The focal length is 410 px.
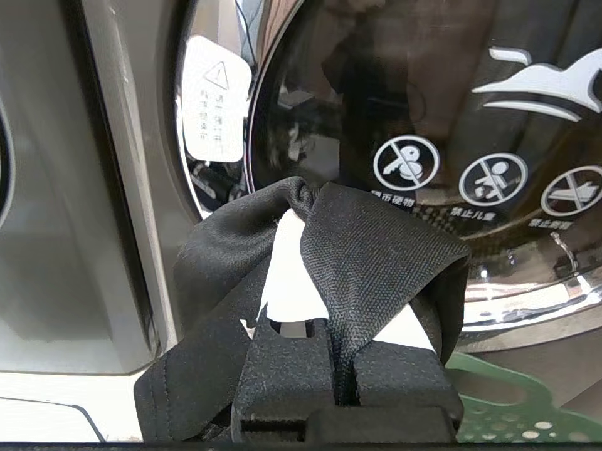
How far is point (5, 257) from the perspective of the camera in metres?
0.49

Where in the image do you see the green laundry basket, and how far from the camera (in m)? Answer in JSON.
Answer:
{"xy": [488, 413], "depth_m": 0.504}

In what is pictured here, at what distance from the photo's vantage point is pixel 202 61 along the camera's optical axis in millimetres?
284

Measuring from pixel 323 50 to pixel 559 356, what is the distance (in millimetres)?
522

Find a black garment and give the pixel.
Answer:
[375, 250]

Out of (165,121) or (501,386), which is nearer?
(165,121)

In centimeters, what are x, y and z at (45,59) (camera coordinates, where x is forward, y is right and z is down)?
(33.6, -21.5, -14.0)

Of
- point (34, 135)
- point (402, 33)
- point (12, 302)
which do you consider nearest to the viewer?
point (402, 33)

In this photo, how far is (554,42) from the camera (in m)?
0.27

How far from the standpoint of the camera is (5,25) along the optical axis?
12.09 inches

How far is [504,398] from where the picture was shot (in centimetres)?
48.3

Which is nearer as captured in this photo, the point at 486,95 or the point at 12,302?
the point at 486,95

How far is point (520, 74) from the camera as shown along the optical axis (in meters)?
0.29

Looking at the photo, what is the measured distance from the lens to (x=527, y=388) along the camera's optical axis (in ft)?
1.51

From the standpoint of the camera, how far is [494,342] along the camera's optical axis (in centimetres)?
49.0

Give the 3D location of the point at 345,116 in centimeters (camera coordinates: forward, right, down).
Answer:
(31.5, 3.4, -8.4)

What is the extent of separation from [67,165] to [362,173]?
294 mm

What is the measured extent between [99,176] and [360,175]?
281 mm

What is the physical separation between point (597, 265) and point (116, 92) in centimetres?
49.7
